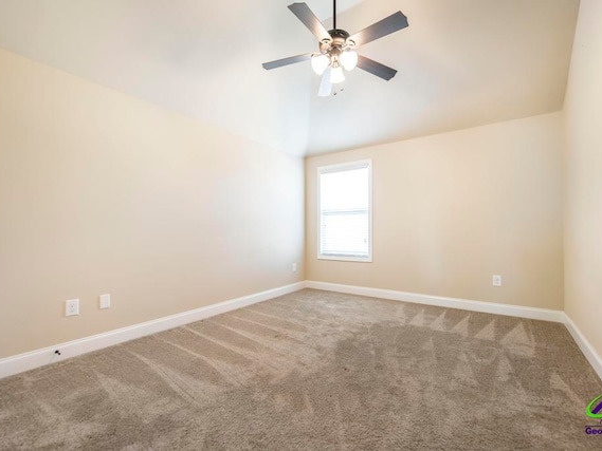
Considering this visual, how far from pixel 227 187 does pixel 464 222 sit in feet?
9.76

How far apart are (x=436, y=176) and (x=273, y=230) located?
2.36 m

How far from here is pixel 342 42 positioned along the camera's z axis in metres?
2.09

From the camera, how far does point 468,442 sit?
135 cm

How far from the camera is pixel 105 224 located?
2.54m

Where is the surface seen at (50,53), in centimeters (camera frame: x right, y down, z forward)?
(-185, -128, 219)

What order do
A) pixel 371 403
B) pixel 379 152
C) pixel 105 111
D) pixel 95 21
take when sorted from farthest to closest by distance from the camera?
pixel 379 152 > pixel 105 111 > pixel 95 21 > pixel 371 403

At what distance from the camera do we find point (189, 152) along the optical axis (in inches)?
125

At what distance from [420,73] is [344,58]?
138 cm

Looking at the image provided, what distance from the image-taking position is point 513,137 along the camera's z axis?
319 cm

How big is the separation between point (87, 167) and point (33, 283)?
0.97 meters

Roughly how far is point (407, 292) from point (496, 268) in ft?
3.62

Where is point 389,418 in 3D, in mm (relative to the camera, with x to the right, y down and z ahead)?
(481, 1043, 1524)

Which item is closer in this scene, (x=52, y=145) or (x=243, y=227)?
(x=52, y=145)

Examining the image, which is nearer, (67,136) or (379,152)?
(67,136)

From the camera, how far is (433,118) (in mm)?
3477

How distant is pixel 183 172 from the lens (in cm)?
311

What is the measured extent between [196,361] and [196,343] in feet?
1.19

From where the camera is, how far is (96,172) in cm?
249

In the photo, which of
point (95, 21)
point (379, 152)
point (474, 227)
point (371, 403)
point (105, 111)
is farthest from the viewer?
point (379, 152)

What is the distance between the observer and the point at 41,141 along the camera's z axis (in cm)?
221

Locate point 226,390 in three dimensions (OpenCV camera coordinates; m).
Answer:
(-0.47, 1.05, 1.83)

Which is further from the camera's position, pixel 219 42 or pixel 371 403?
pixel 219 42
